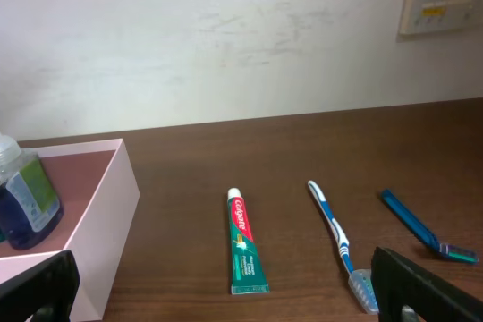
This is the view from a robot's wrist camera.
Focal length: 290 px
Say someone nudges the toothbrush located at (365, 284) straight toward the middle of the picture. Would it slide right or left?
left
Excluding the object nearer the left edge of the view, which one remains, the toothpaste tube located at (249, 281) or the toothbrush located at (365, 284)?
the toothbrush
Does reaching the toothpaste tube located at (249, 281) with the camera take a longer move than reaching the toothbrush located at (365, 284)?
yes
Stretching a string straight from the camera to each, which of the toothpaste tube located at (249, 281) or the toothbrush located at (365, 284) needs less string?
the toothbrush
